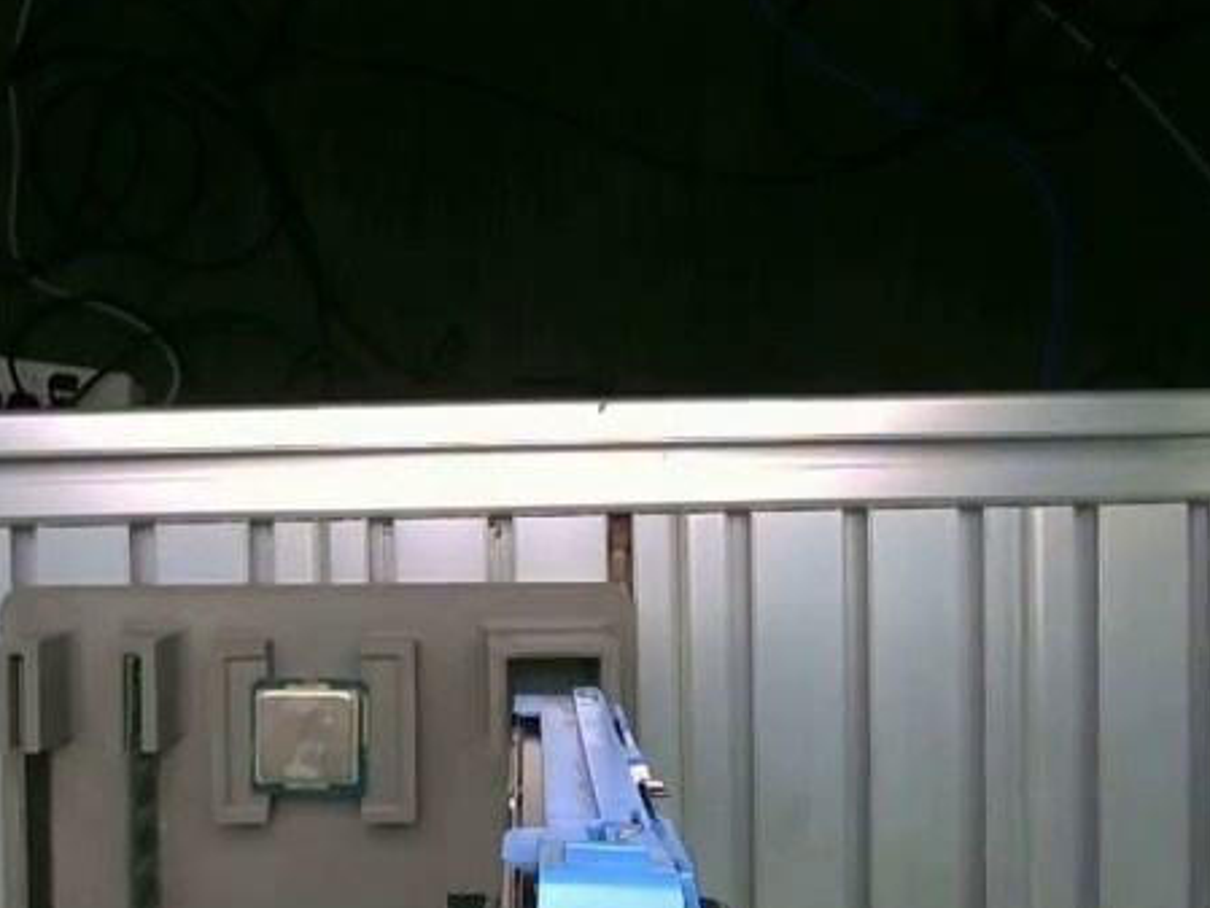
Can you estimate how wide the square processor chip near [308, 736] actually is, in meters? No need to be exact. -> 0.03 meters
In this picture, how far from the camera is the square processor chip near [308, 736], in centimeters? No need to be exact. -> 34 centimeters
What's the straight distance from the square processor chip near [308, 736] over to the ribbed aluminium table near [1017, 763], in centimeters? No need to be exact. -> 24 centimeters
